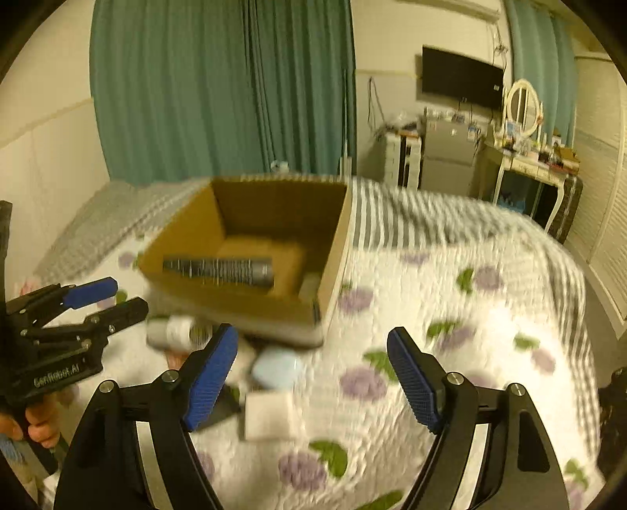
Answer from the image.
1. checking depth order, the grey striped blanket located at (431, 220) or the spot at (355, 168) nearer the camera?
grey striped blanket located at (431, 220)
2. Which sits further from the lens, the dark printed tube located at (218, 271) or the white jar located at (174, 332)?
dark printed tube
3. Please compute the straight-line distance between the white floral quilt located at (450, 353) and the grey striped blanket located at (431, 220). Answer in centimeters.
23
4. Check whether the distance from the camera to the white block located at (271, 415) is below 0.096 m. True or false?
false
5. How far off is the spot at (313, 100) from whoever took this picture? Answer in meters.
1.77
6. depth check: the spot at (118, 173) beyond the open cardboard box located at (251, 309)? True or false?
true
